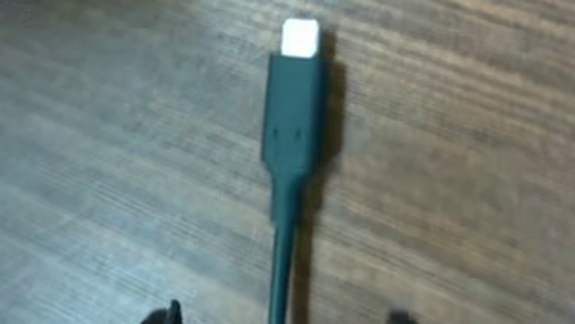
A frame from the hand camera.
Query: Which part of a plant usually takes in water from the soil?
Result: The roots
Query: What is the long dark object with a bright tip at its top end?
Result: It is a cable with a USB-style connector on the end.
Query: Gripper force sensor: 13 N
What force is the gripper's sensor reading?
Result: The gripper's force sensor reads 13 N.
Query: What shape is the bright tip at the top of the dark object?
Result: Roughly rectangular
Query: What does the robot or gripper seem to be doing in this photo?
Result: Probably reaching for a cable
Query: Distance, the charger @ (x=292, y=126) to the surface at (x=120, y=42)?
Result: 0.046 m
